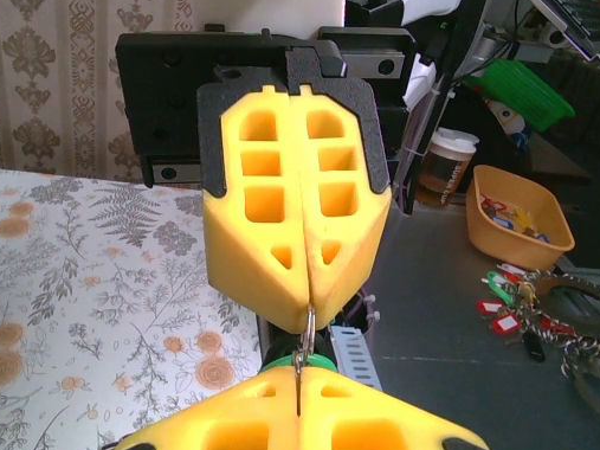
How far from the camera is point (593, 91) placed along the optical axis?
3.497m

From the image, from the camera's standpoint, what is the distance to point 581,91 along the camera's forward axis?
3.488 m

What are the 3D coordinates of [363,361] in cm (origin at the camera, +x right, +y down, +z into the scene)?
(7.4, 15.9, 54.0)

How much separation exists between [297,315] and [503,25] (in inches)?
32.30

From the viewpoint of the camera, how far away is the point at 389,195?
4.87 inches

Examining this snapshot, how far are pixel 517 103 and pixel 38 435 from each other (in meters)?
1.380

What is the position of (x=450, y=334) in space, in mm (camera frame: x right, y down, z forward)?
(198, 144, 611)

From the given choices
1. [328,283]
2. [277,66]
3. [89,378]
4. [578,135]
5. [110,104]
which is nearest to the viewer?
[328,283]

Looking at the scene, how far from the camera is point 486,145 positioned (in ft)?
4.018

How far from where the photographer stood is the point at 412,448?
6.4 centimetres

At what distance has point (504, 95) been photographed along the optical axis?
1342mm

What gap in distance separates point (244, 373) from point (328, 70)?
407 millimetres

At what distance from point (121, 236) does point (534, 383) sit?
56.2cm

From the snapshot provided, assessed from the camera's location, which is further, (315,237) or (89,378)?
(89,378)

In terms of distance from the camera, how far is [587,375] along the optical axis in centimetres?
60.3

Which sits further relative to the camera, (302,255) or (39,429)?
(39,429)

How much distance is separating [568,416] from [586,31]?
490 millimetres

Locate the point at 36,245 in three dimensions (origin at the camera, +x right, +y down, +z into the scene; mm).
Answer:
(-327, 26, 561)

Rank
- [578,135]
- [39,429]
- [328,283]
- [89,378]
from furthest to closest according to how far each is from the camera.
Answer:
[578,135] → [89,378] → [39,429] → [328,283]

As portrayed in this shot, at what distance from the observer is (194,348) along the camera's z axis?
1.633 ft

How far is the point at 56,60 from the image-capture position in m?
0.650

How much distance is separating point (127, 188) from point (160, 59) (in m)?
0.603

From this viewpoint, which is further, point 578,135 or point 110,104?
point 578,135
